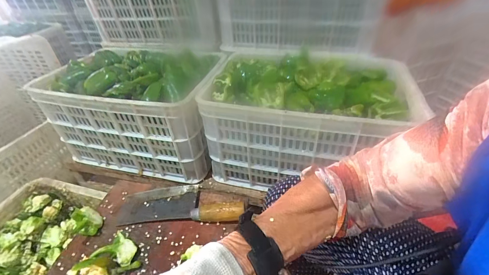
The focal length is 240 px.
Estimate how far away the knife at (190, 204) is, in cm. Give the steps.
Edge pixels: (121, 206), (248, 201)
Real size parallel to the image plane ≈ 25.1 cm
Apparent size = sqrt((248 - 121)^2 + (206 - 201)^2) = 127 px
Distance = focal length * real size / apparent size = 240 * 25.1 / 127 = 47.4 cm
